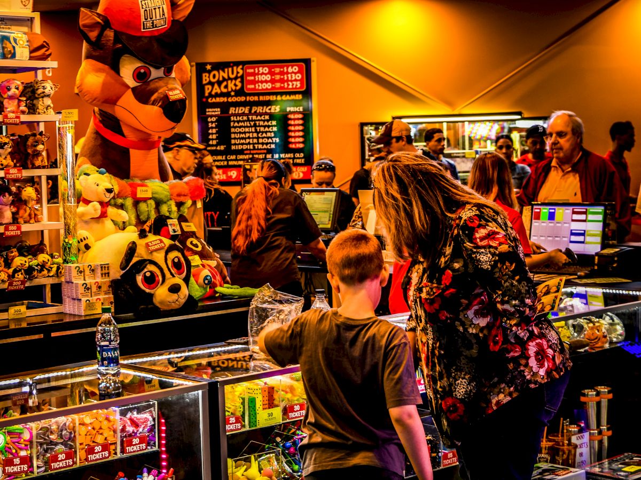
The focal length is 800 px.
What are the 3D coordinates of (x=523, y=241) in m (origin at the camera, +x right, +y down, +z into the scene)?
(1.01, 0.01, 3.98)

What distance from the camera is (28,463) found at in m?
2.22

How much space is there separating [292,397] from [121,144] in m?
2.31

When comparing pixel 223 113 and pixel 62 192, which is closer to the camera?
pixel 62 192

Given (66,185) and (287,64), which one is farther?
(287,64)

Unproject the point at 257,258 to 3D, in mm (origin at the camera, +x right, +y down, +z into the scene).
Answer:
(-418, 122, 5273)

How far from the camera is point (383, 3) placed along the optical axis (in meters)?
10.4

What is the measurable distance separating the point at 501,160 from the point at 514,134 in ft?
20.4

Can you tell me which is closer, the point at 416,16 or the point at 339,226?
the point at 339,226

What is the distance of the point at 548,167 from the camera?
553cm

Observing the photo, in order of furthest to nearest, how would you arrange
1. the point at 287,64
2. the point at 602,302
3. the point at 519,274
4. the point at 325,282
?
1. the point at 287,64
2. the point at 325,282
3. the point at 602,302
4. the point at 519,274

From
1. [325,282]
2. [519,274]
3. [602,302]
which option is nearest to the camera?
[519,274]

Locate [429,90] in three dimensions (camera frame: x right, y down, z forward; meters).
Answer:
(1.41, -1.94, 10.34)

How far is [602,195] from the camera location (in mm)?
5293

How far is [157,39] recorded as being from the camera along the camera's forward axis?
178 inches

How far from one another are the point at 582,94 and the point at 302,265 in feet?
16.7

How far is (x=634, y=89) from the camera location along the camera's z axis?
9797mm

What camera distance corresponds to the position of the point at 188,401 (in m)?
2.46

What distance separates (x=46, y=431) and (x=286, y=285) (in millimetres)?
3099

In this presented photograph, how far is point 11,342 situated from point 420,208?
88.6 inches

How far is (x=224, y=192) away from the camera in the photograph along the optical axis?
8164mm

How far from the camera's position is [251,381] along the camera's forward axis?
8.57ft

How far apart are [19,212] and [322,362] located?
2.58 metres
